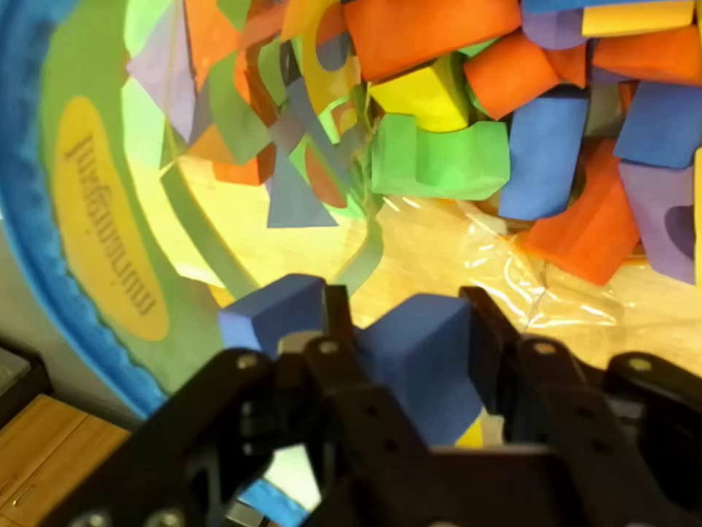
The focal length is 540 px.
less depth (the point at (x=186, y=320) vs the point at (x=410, y=345)):
point at (x=410, y=345)
farther from viewpoint the point at (x=45, y=465) vs the point at (x=218, y=498):
point at (x=45, y=465)
more remote of the point at (x=379, y=89) and the point at (x=72, y=85):
point at (x=379, y=89)
depth at the point at (x=55, y=479) (cm):
220
